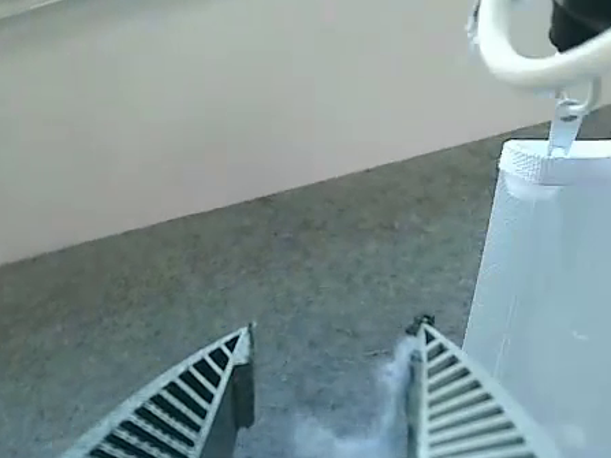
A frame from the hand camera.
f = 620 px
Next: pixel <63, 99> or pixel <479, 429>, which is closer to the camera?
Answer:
Pixel <479, 429>
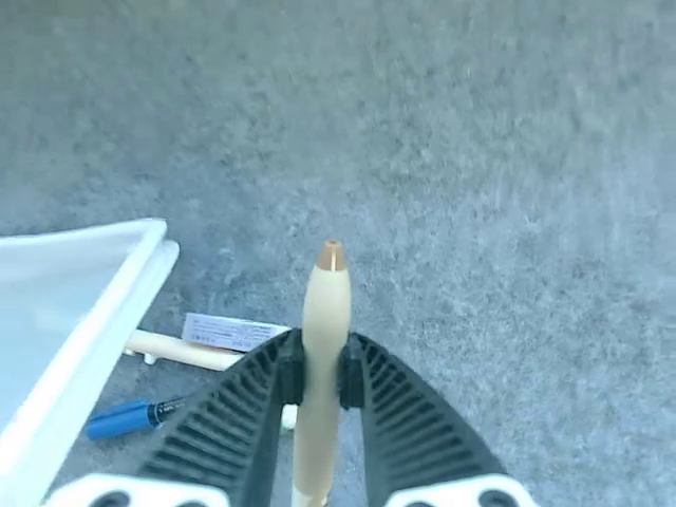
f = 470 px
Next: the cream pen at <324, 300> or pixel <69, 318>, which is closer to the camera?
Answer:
The cream pen at <324, 300>
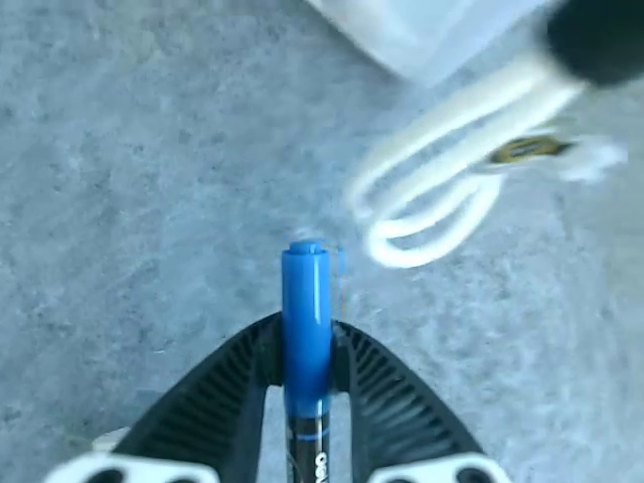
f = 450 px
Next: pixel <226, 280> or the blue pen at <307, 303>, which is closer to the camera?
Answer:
The blue pen at <307, 303>
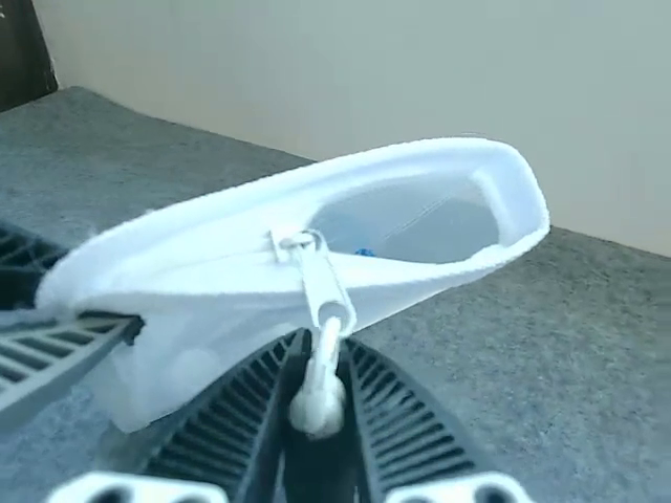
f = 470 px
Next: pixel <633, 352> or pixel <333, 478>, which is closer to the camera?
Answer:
Pixel <333, 478>
